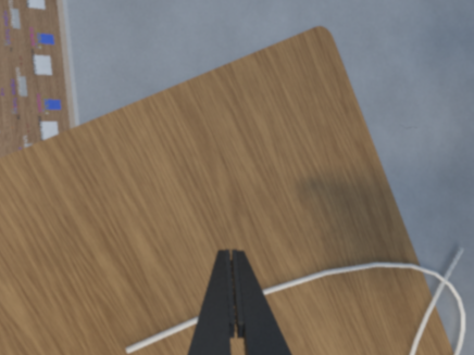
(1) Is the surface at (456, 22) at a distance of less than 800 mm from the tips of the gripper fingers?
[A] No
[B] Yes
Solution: B
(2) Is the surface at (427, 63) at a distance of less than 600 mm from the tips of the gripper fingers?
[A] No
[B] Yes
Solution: B
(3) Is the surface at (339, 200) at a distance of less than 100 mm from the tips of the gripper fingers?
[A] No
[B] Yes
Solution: A
